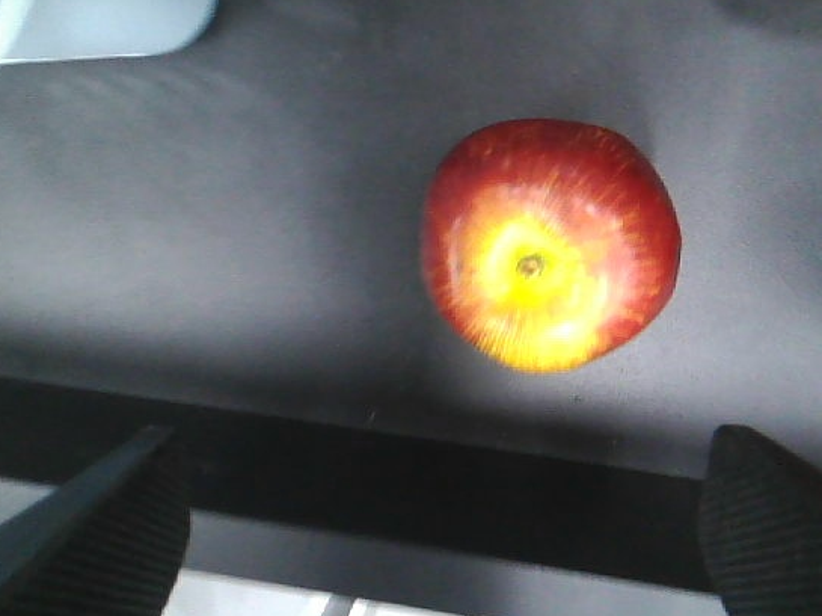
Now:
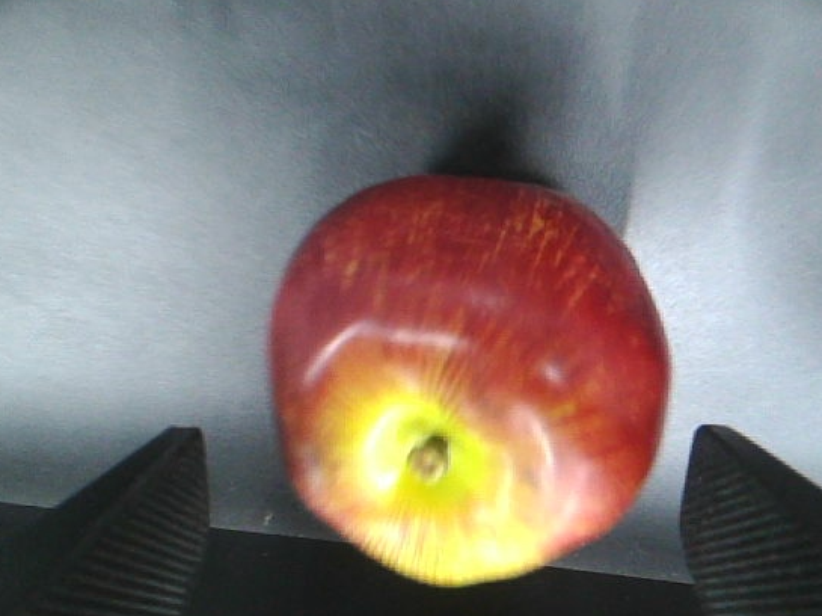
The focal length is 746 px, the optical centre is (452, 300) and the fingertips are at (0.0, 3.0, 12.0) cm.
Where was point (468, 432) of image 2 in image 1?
[556, 246]
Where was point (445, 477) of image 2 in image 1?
[540, 276]
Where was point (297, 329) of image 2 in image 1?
[452, 187]
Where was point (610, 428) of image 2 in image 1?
[644, 244]
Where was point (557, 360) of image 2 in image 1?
[613, 199]
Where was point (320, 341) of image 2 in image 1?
[467, 191]
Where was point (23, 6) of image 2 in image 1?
[257, 26]
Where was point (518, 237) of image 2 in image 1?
[588, 136]
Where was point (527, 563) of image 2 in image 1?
[587, 346]
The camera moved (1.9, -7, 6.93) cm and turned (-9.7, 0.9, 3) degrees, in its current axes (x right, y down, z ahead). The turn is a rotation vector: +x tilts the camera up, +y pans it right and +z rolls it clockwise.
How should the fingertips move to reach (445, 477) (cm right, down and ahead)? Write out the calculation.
Match in image 1: (540, 276)
Lens distortion: small
Corrected for the turn = (540, 276) rotated by (9.7, -0.9, -3) degrees = (525, 143)
Disparity in y = 143 - 477 = -334 px
Pixels from centre = 143 - 300 = -157 px
Depth = (focal length * move down - pixels from centre * move ahead) / disparity = (746 * (-7) - (-157) * 6.93) / (-334) = (-5222 - (-1088.01)) / (-334) = -4133.99 / (-334) = 12.4 cm
Right of the camera = (x - centre x) * depth / focal length = (445 - 452) * 12.4 / 746 = -0.1 cm
Down from the camera = (y - centre y) * depth / focal length = (477 - 300) * 12.4 / 746 = 2.9 cm
Offset = (right, down, depth) - fingertips = (-0.1, 2.9, 12.4) - (0.0, 3.0, 12.0) = (-0.1, -0.1, 0.4) cm
Is that point where the fingertips would close? yes
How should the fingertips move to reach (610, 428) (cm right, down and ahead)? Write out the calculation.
Match in image 1: (644, 244)
Lens distortion: small
Corrected for the turn = (644, 244) rotated by (9.7, -0.9, -3) degrees = (630, 105)
Disparity in y = 105 - 428 = -323 px
Pixels from centre = 105 - 300 = -195 px
Depth = (focal length * move down - pixels from centre * move ahead) / disparity = (746 * (-7) - (-195) * 6.93) / (-323) = (-5222 - (-1351.35)) / (-323) = -3870.65 / (-323) = 12.0 cm
Right of the camera = (x - centre x) * depth / focal length = (610 - 452) * 12.0 / 746 = 2.5 cm
Down from the camera = (y - centre y) * depth / focal length = (428 - 300) * 12.0 / 746 = 2.1 cm
Offset = (right, down, depth) - fingertips = (2.5, 2.1, 12.0) - (0.0, 3.0, 12.0) = (2.5, -0.9, 0.0) cm
Is that point where the fingertips would close? maybe
